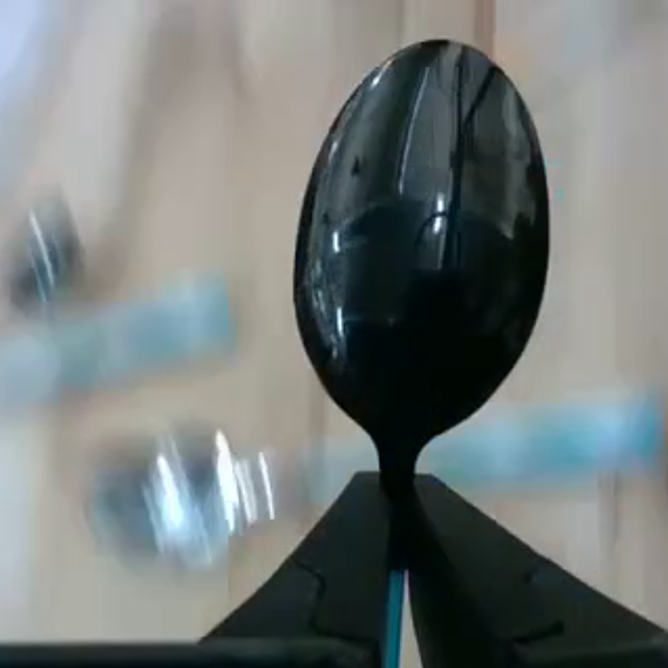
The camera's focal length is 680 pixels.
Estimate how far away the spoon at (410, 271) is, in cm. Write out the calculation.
Real size: about 3.6 cm
Endpoints: (296, 252), (540, 293)
Apparent size = sqrt((540 - 296)^2 + (293 - 252)^2) = 247 px
Distance from the camera = focal length * real size / apparent size = 680 * 3.6 / 247 = 9.9 cm
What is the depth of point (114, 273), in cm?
31.7
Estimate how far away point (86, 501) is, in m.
0.274
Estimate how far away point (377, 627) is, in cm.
6.1
